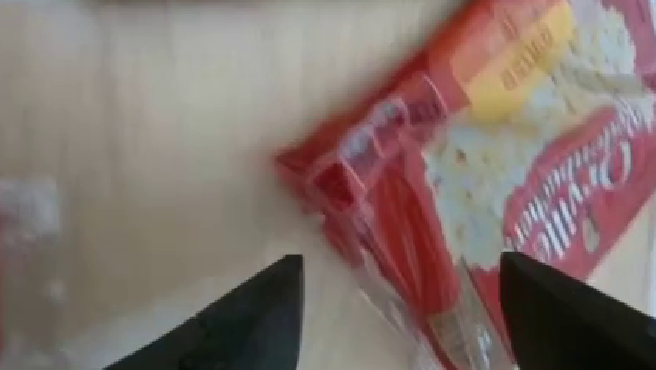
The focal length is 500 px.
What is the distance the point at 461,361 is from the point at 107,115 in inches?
4.13

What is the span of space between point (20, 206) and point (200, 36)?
0.046 metres

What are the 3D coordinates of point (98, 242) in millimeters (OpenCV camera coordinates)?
(-44, 11, 97)

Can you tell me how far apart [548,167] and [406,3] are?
63 mm

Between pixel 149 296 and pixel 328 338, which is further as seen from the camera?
pixel 328 338

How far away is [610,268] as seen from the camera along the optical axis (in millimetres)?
198

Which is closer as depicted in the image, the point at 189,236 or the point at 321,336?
the point at 189,236

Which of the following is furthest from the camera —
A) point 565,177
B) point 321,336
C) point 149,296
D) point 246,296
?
point 565,177

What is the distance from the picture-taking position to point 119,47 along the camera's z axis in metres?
0.095

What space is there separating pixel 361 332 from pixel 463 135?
59 millimetres

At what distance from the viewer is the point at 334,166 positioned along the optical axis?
10.8 centimetres

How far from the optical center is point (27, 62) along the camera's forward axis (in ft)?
0.287

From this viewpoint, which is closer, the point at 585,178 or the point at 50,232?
the point at 50,232

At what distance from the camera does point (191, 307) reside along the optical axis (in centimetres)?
10.8

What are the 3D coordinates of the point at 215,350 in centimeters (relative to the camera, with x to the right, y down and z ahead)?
(-1.4, 2.1, 6.5)

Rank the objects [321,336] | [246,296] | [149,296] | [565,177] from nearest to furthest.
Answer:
[246,296] → [149,296] → [321,336] → [565,177]

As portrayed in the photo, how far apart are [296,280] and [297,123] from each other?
39mm

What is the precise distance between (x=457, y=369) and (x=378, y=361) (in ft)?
0.071

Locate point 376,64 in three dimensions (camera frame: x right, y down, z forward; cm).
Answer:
(1.2, -3.0, 12.5)

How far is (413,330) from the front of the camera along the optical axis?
0.133 m

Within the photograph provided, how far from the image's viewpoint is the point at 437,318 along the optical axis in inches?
4.98

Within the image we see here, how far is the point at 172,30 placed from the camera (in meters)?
0.099

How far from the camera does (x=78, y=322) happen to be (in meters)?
0.097
